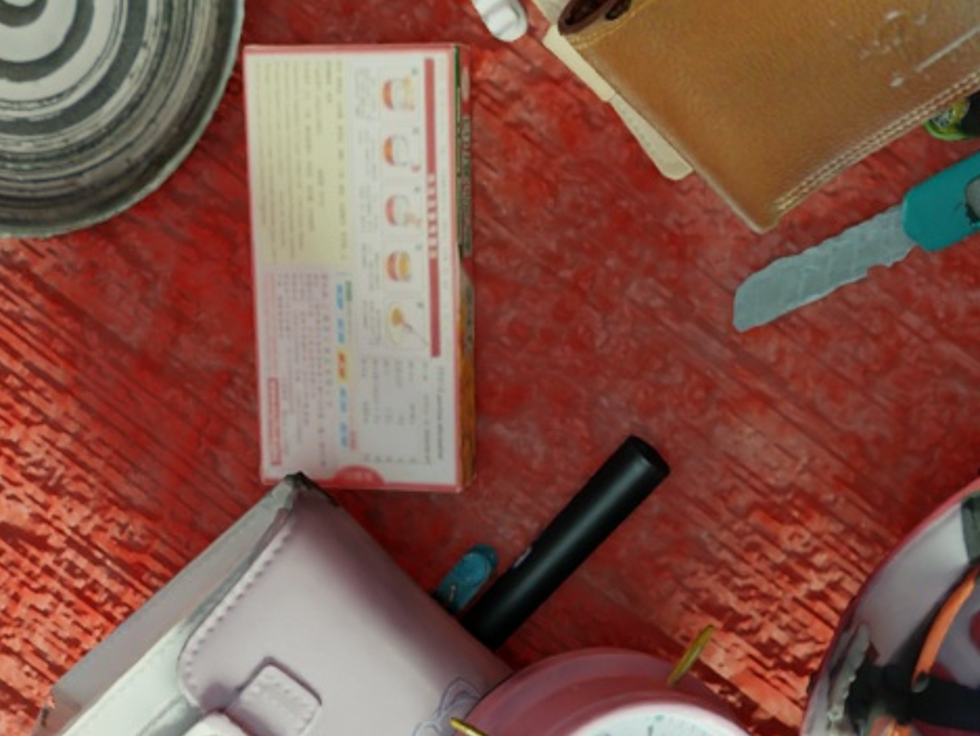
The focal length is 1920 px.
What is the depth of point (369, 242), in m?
0.67
